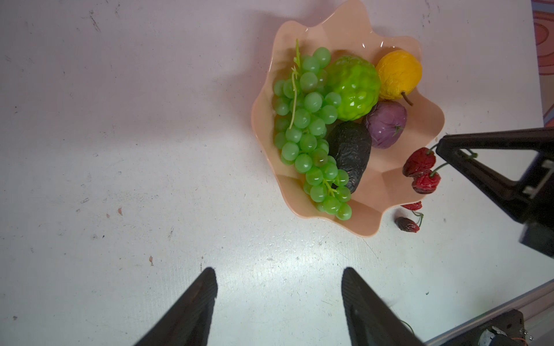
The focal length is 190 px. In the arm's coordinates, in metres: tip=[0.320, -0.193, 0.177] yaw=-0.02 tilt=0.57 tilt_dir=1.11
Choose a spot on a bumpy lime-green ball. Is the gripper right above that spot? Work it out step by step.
Bumpy lime-green ball: at (355, 82)
Spot straight below the gripper: (241, 218)
Error right in the image ~ 0.112 m
Error up in the image ~ 0.146 m
Image right, in the arm's axes = (cos(yaw), sin(yaw)) = (cos(-0.02), sin(-0.02)) = (1.000, -0.020)
Image up, in the arm's axes = (-sin(yaw), cos(yaw)) = (0.020, 1.000)
Move = error right * image right + error up * image up = 0.112 * (1.000, -0.020) + 0.146 * (0.020, 1.000) = (0.115, 0.144) m
Goal = tip + move = (0.320, -0.193) + (0.115, 0.144) = (0.435, -0.049) m
Length of the move = sqrt(0.115**2 + 0.144**2) = 0.184 m
Lined up (within 0.02 m)? 0.184 >= 0.02, so no
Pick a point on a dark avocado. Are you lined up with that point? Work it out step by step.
Dark avocado: at (349, 138)
Spot straight below the gripper: (241, 218)
Error right in the image ~ 0.120 m
Error up in the image ~ 0.092 m
Image right, in the arm's axes = (cos(yaw), sin(yaw)) = (cos(-0.02), sin(-0.02)) = (1.000, -0.020)
Image up, in the arm's axes = (-sin(yaw), cos(yaw)) = (0.020, 1.000)
Move = error right * image right + error up * image up = 0.120 * (1.000, -0.020) + 0.092 * (0.020, 1.000) = (0.122, 0.090) m
Goal = tip + move = (0.320, -0.193) + (0.122, 0.090) = (0.442, -0.103) m
Length of the move = sqrt(0.122**2 + 0.090**2) = 0.152 m
Lined up (within 0.02 m)? 0.152 >= 0.02, so no
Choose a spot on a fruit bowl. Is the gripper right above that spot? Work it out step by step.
Fruit bowl: at (345, 33)
Spot straight below the gripper: (241, 218)
Error right in the image ~ 0.120 m
Error up in the image ~ 0.218 m
Image right, in the arm's axes = (cos(yaw), sin(yaw)) = (cos(-0.02), sin(-0.02)) = (1.000, -0.020)
Image up, in the arm's axes = (-sin(yaw), cos(yaw)) = (0.020, 1.000)
Move = error right * image right + error up * image up = 0.120 * (1.000, -0.020) + 0.218 * (0.020, 1.000) = (0.124, 0.216) m
Goal = tip + move = (0.320, -0.193) + (0.124, 0.216) = (0.444, 0.023) m
Length of the move = sqrt(0.124**2 + 0.216**2) = 0.249 m
Lined up (within 0.02 m)? 0.249 >= 0.02, so no
